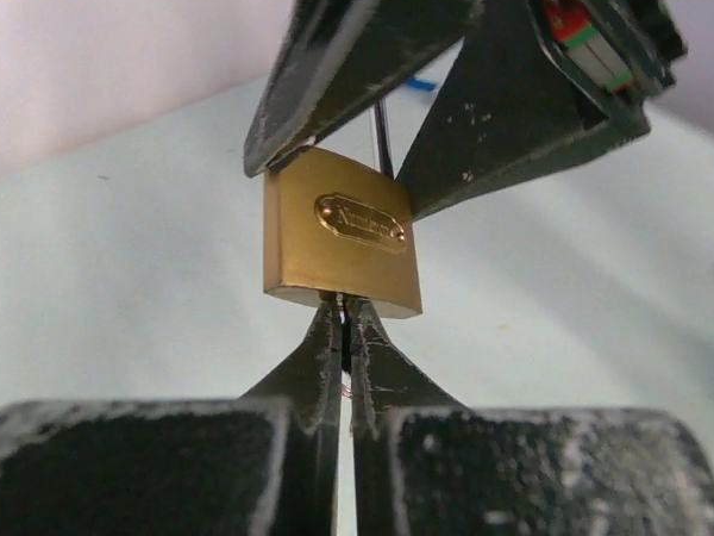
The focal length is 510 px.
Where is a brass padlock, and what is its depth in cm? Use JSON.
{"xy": [337, 237], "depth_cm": 14.5}
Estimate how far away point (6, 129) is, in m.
0.57
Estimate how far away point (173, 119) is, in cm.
65.0
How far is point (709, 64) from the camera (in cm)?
58.1
